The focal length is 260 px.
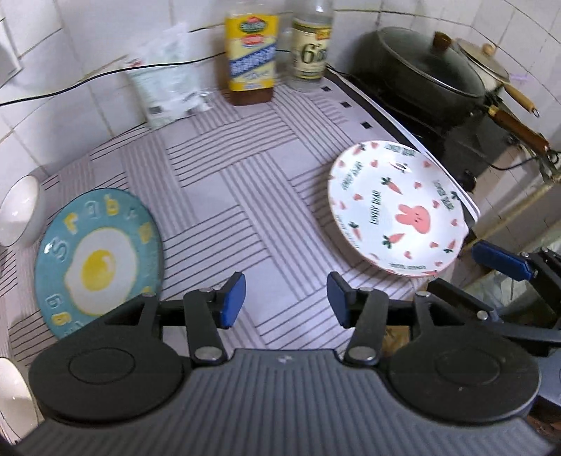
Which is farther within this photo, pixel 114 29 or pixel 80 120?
pixel 80 120

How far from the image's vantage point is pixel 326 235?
1.024ft

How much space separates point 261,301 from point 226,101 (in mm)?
332

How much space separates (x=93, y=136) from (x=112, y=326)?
1.394 ft

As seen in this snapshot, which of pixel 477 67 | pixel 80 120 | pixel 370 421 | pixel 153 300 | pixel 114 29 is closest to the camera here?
pixel 370 421

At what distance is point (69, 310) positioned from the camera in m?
0.216

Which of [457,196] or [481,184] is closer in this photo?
[457,196]

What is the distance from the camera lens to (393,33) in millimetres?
421

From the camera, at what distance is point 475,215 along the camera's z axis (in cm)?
35.0

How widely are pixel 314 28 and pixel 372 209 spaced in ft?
0.945

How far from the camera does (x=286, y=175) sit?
13.69 inches

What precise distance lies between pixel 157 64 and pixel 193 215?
220 millimetres

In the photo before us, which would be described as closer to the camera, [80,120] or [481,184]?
[80,120]

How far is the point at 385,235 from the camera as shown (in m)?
0.311

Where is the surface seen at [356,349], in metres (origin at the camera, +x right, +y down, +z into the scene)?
(0.019, 0.035, 0.062)

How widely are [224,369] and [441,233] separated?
1.135ft

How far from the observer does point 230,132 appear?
37.9 cm

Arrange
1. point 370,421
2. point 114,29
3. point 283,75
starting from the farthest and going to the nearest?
1. point 283,75
2. point 114,29
3. point 370,421

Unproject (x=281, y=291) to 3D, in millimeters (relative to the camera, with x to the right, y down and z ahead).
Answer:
(-2, 80, 278)

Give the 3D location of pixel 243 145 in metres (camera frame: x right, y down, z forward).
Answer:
(-0.057, -0.104, 0.368)

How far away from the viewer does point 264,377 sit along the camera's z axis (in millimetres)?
52

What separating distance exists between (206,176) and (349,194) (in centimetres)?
18.9

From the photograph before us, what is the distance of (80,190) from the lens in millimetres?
314
